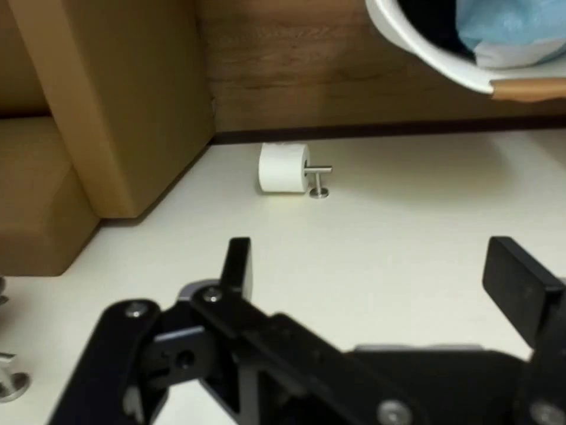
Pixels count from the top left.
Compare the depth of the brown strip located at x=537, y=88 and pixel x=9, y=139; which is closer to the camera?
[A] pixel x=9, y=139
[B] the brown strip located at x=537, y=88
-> [B]
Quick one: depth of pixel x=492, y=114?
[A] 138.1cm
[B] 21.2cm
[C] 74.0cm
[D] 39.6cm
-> [A]
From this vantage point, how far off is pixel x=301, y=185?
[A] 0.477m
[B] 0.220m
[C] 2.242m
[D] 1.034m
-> [D]
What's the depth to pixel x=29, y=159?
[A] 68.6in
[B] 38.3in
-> [B]
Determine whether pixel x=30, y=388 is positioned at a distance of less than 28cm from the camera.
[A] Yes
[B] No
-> [B]
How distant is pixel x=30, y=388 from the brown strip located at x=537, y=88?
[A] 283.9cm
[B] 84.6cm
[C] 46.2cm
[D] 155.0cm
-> [B]
